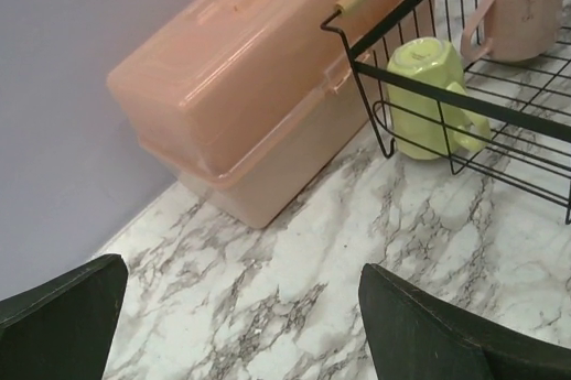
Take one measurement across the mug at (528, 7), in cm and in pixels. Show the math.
True size ≈ 8.8 cm
Edge pixels: (478, 7), (561, 7)
Apparent size = 561 - 478 = 83 px
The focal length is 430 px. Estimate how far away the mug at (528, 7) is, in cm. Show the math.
Distance = focal length · true size / apparent size = 430 · 8.8 / 83 = 45.6 cm
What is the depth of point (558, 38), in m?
0.517
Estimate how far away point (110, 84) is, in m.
0.523
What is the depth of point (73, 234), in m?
0.647
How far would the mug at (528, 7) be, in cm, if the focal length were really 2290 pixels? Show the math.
Distance = focal length · true size / apparent size = 2290 · 8.8 / 83 = 242.8 cm
